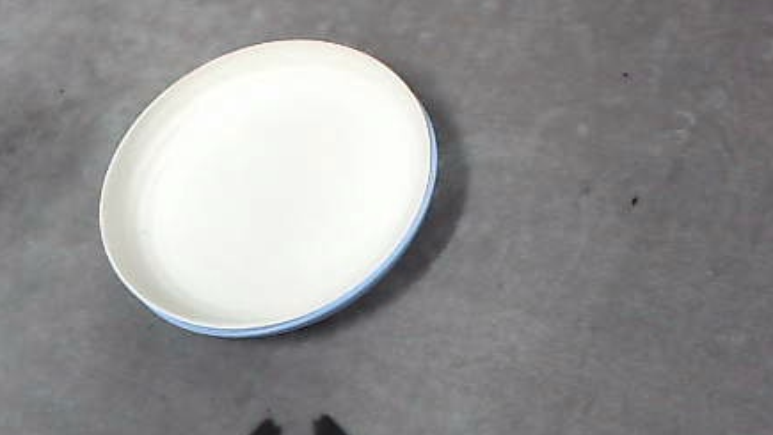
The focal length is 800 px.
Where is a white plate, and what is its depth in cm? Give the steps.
Pixel: (269, 185)
Edges: (149, 306), (388, 68)
Size in the image = √((388 − 149)² + (306 − 68)²) = 337 px
Real size ≈ 19.8 cm
Depth = focal length × real size / size in the image = 800 × 19.8 / 337 = 47.0 cm
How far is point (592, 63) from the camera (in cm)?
46.8
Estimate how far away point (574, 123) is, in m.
0.449
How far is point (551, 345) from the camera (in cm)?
38.4
